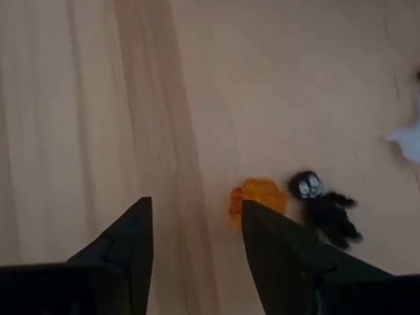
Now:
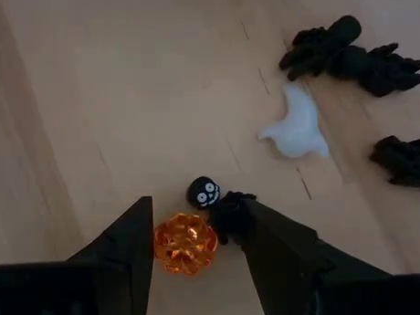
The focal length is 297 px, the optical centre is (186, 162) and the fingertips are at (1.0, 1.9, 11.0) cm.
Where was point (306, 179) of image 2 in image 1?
out of view
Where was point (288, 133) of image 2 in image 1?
[415, 141]
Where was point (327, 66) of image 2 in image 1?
out of view
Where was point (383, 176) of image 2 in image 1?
out of view
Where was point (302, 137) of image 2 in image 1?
out of view
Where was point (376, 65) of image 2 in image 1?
out of view
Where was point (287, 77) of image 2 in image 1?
out of view
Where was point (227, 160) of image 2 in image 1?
[348, 158]
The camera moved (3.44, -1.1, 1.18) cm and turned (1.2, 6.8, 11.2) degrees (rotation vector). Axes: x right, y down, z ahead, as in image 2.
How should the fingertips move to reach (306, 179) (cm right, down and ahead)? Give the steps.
Same point in image 1: out of view, so can't triangulate
Depth ≈ 11.6 cm
Right of the camera = (x − centre x) × depth / focal length = (306 − 186) × 11.6 / 297 = 4.7 cm
Down from the camera = (y − centre y) × depth / focal length = (179 − 162) × 11.6 / 297 = 0.7 cm
From the fingertips = (right, down, depth) − fingertips = (4.7, 0.7, 11.6) − (1.0, 1.9, 11.0) = (3.7, -1.2, 0.6) cm
Would closing now pinch that exact spot? maybe
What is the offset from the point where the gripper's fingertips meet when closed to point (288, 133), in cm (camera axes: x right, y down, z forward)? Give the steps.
Same point in image 1: (415, 141)
Lens distortion: small
Corrected for the turn = (415, 141) rotated by (-1.2, -6.8, -11.2) degrees = (356, 111)
Parallax in x = 356 − 288 = 68 px
Pixels from centre = 356 − 186 = 170 px
Depth = (focal length × move right − pixels from centre × move ahead) / parallax = (297 × 3.44 − 170 × 1.18) / 68 = (1021.68 − 200.6) / 68 = 821.08 / 68 = 12.1 cm
Right of the camera = (x − centre x) × depth / focal length = (288 − 186) × 12.1 / 297 = 4.2 cm
Down from the camera = (y − centre y) × depth / focal length = (133 − 162) × 12.1 / 297 = -1.2 cm
From the fingertips = (right, down, depth) − fingertips = (4.2, -1.2, 12.1) − (1.0, 1.9, 11.0) = (3.2, -3.1, 1.1) cm
Would closing now pinch that exact spot? no
